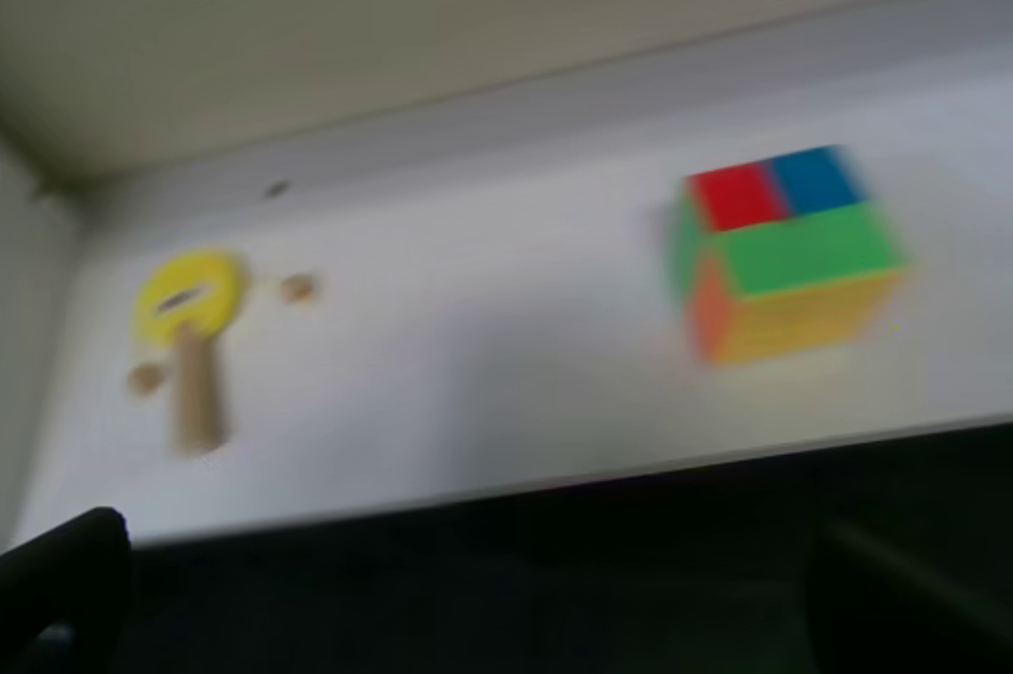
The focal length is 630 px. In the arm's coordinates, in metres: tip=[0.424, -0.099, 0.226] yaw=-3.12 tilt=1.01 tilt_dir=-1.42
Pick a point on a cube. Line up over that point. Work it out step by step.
Cube: at (788, 260)
Spot straight below the gripper: (532, 625)
Gap right in the image ≈ 0.094 m
Gap up in the image ≈ 0.093 m
Image right, in the arm's axes = (cos(yaw), sin(yaw)) = (cos(-3.12), sin(-3.12)) = (-1.000, -0.022)
Image up, in the arm's axes = (-sin(yaw), cos(yaw)) = (0.022, -1.000)
Move = gap right * image right + gap up * image up = 0.094 * (-1.000, -0.022) + 0.093 * (0.022, -1.000) = (-0.092, -0.095) m
Goal = tip + move = (0.424, -0.099) + (-0.092, -0.095) = (0.332, -0.194) m
Distance to move = sqrt((-0.092)^2 + (-0.095)^2) = 0.132 m
Lined up already (within 0.02 m)? 0.132 >= 0.02, so no
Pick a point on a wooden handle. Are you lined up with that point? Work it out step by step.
Wooden handle: at (197, 403)
Spot straight below the gripper: (532, 625)
Gap right in the image ≈ -0.128 m
Gap up in the image ≈ 0.078 m
Image right, in the arm's axes = (cos(yaw), sin(yaw)) = (cos(-3.12), sin(-3.12)) = (-1.000, -0.022)
Image up, in the arm's axes = (-sin(yaw), cos(yaw)) = (0.022, -1.000)
Move = gap right * image right + gap up * image up = -0.128 * (-1.000, -0.022) + 0.078 * (0.022, -1.000) = (0.130, -0.075) m
Goal = tip + move = (0.424, -0.099) + (0.130, -0.075) = (0.554, -0.174) m
Distance to move = sqrt(0.130^2 + (-0.075)^2) = 0.150 m
Lined up (within 0.02 m)? 0.150 >= 0.02, so no
